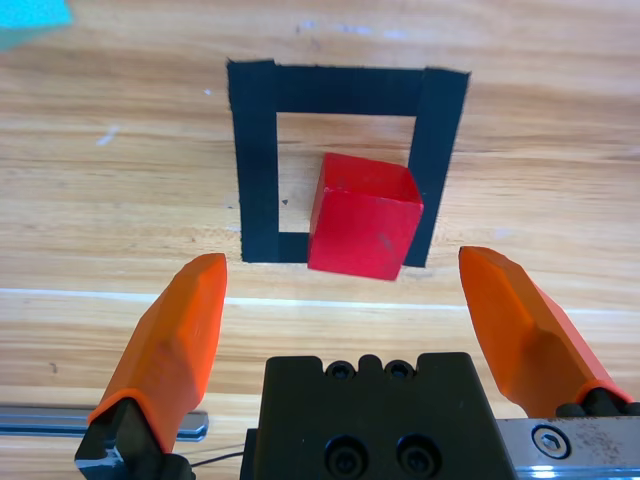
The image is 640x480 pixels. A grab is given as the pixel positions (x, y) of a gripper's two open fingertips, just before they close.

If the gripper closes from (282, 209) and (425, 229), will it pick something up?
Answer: Yes

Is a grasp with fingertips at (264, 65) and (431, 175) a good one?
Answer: No

